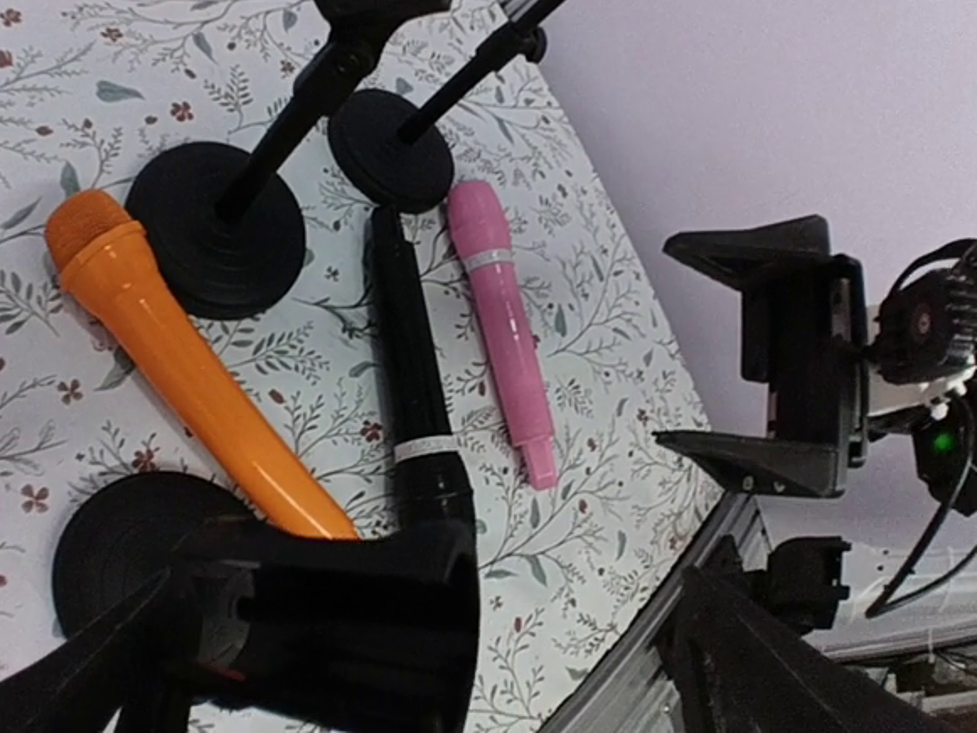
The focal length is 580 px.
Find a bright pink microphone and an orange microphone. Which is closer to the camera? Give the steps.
Bright pink microphone: pixel (477, 219), depth ≈ 41.8 cm
Orange microphone: pixel (103, 256), depth ≈ 22.8 cm
Compare the depths: 22.8 < 41.8
Closer: orange microphone
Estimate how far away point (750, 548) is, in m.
0.599
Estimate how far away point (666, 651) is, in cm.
41.7
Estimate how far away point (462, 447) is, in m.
0.376
